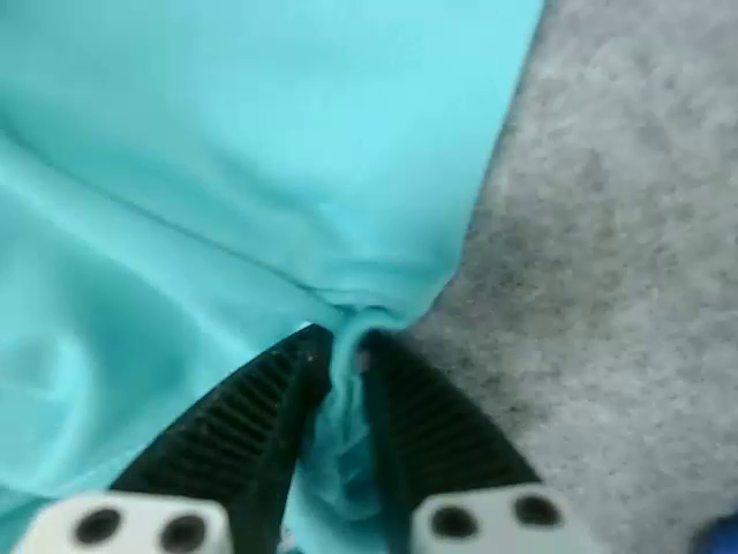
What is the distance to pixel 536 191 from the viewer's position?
0.372 ft

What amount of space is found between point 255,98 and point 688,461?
0.16 metres

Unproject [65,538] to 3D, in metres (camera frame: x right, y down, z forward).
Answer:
(-0.039, 0.036, 0.069)

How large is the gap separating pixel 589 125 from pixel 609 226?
2.5 centimetres

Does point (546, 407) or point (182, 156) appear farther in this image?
point (546, 407)

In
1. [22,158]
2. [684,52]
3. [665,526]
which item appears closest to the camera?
[684,52]

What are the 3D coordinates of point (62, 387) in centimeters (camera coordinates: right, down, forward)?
(-8.2, 3.2, 14.4)

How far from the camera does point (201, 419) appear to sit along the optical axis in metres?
0.10

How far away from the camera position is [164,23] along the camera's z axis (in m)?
0.10

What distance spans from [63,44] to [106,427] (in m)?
0.10

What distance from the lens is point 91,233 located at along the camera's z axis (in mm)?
125

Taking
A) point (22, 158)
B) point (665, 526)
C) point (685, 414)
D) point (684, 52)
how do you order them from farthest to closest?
point (665, 526) > point (685, 414) > point (22, 158) > point (684, 52)

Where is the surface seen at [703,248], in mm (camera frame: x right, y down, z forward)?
(77, -5, 118)

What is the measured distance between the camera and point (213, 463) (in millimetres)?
87

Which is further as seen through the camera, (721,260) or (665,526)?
(665,526)

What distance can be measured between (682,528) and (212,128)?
192 millimetres

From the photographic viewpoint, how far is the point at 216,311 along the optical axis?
0.434ft

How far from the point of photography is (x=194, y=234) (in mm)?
126

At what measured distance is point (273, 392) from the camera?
0.11 meters

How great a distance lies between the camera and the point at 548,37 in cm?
9.7

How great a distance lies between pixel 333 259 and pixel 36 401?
0.10 meters

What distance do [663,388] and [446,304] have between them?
0.214ft

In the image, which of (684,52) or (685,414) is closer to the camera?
(684,52)
